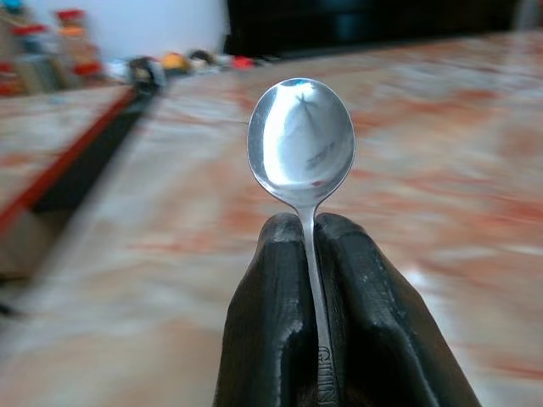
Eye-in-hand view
How do the spot at pixel (x=433, y=303) and the silver spoon at (x=301, y=136) compare, which is closer to the camera? -> the silver spoon at (x=301, y=136)
is the spot at pixel (x=336, y=134) closer than 30 centimeters to the camera -> yes
Range to the spot at pixel (x=298, y=191)? -> approximately 11.8 centimeters
